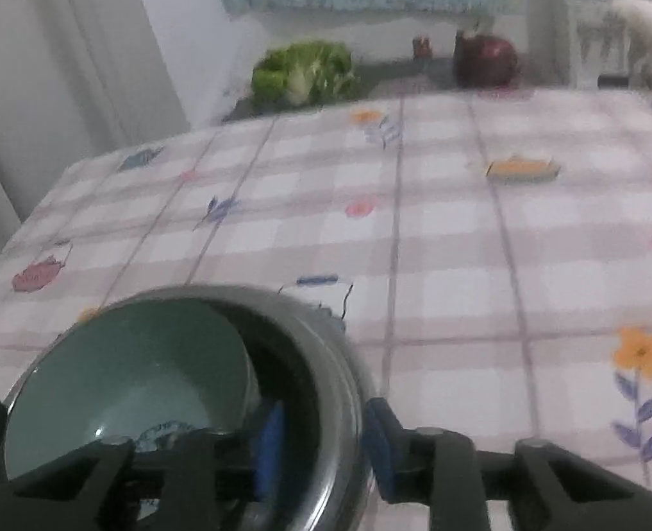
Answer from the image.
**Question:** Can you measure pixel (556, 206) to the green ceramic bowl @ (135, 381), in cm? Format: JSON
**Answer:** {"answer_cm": 29}

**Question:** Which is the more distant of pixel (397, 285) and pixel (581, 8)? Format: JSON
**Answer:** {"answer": "pixel (581, 8)"}

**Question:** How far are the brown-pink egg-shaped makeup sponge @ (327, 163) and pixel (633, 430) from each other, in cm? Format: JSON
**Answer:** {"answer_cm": null}

